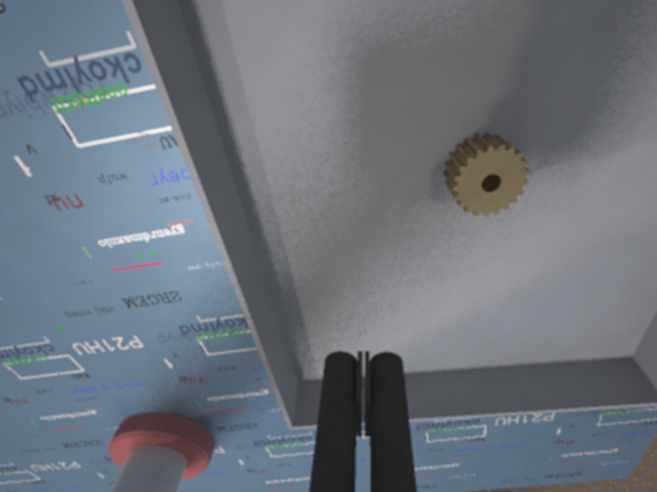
How much distance lies between the gear at <481, 166> and the spot at <88, 382>, point to point in centimeters?
33.7 cm
Next, the distance between the spot at <354, 194> and the spot at <517, 3>. Give it in centimeters.
10.7 cm
Less than 30 cm from the camera: is that where the gear at <481, 166> is? (Y/N)
Y
does the spot at <578, 148> exceed 7 cm in distance from the camera
(Y/N)
Y
